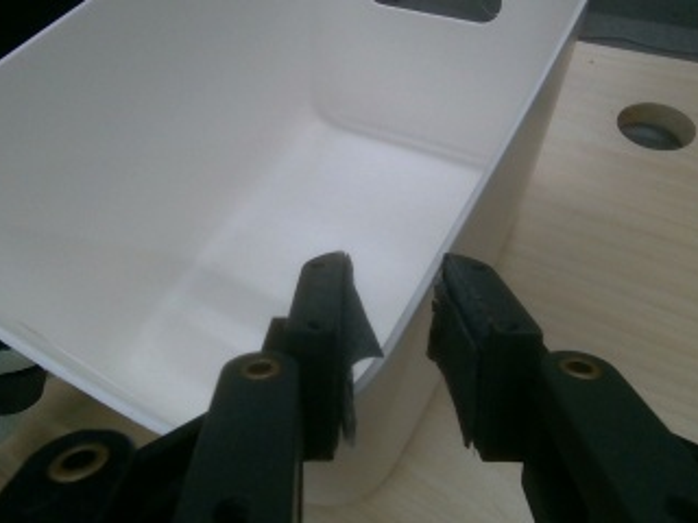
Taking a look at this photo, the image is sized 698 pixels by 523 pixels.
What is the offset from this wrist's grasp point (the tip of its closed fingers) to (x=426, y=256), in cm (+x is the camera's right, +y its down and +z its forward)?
(3.7, -1.0, 16.8)

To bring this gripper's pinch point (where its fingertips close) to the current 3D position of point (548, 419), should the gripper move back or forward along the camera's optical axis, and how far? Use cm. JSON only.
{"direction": "back", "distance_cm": 4.6}

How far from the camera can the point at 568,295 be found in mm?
260

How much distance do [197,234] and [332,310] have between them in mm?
230

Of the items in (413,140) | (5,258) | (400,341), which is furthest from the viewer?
(413,140)

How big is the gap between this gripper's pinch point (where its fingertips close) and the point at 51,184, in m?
0.18

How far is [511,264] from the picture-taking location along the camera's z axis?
273 mm

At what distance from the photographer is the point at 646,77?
13.73 inches

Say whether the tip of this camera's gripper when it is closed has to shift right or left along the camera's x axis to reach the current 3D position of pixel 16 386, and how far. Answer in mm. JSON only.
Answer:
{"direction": "left", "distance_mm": 144}

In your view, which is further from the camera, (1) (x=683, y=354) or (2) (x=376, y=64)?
(2) (x=376, y=64)

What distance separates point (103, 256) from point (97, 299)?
24mm

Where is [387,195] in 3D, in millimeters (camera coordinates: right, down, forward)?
(25, -43, 307)

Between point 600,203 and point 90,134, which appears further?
point 600,203

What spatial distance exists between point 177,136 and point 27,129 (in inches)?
3.04

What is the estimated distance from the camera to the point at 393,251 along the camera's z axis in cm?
28.3

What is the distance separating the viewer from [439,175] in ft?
1.02

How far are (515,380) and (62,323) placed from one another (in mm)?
234

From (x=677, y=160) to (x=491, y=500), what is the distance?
24.6 cm

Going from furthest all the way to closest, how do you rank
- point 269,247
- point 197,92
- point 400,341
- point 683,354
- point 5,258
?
1. point 269,247
2. point 197,92
3. point 683,354
4. point 5,258
5. point 400,341

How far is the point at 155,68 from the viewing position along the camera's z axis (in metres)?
0.24

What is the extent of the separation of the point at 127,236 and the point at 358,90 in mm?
175

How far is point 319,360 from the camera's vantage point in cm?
7.6

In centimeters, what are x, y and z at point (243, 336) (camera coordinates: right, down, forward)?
(-5.8, 4.2, 26.2)

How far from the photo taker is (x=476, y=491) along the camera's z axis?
0.692 feet

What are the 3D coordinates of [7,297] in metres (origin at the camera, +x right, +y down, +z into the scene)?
(-0.150, 0.016, 0.208)

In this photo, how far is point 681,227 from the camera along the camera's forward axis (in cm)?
27.5

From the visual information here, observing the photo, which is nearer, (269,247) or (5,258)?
(5,258)
